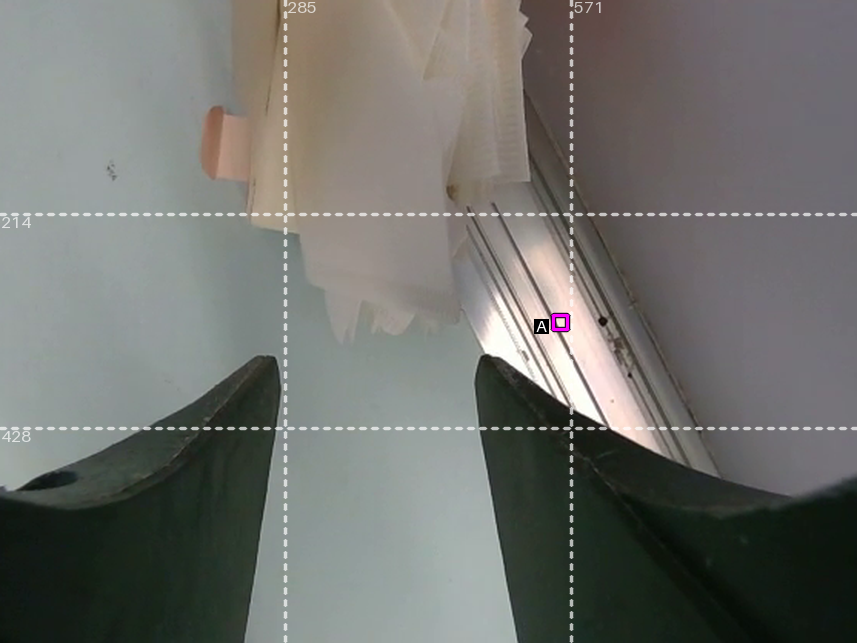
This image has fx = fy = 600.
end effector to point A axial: 4in
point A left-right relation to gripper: right
